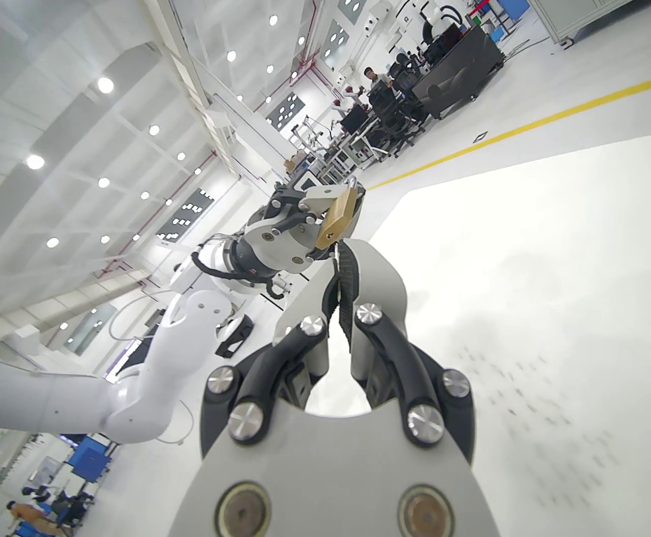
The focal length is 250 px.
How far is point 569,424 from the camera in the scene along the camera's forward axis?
0.500ft

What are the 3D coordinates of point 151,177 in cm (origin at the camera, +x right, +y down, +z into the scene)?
(-351.2, -151.0, 466.9)

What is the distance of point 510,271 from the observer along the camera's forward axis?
10.78 inches

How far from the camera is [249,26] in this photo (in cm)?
386.2

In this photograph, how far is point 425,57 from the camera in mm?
3061

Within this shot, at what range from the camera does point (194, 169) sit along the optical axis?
18.746 ft

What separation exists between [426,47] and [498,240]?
392.7 centimetres

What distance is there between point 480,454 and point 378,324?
0.20 meters

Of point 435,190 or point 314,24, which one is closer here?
point 435,190

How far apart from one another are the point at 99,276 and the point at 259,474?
6.83m

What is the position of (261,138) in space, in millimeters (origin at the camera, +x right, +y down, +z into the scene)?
(-1261, -2164, 4544)

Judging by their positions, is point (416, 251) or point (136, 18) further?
point (136, 18)

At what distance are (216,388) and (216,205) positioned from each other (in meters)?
6.54

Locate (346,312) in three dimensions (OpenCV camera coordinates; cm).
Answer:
(0.8, 2.6, 10.9)

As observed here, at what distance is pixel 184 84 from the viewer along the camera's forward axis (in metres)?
3.69

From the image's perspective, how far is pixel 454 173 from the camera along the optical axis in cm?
205.9

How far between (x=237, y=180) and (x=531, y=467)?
665.1 centimetres

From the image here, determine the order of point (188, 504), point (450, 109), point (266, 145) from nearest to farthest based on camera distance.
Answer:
point (188, 504) → point (450, 109) → point (266, 145)

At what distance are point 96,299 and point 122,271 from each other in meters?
0.88

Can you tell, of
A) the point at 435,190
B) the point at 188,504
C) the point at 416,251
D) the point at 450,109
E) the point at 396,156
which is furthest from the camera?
the point at 396,156

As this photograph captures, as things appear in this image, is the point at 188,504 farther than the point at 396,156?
No

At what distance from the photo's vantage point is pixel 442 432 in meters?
0.05

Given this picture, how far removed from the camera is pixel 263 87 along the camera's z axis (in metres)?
5.71
